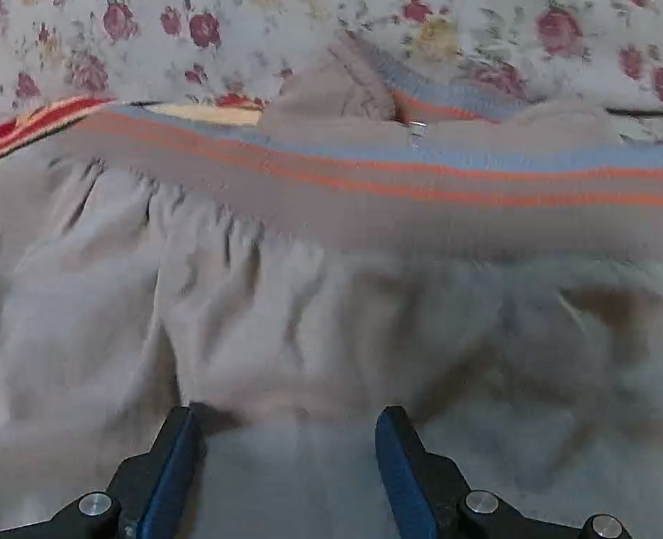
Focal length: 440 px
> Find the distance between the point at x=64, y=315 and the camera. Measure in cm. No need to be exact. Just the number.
12
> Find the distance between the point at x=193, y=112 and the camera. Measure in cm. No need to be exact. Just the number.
25
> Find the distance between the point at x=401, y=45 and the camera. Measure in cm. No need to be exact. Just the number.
20
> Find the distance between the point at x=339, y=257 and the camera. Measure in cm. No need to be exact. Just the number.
13
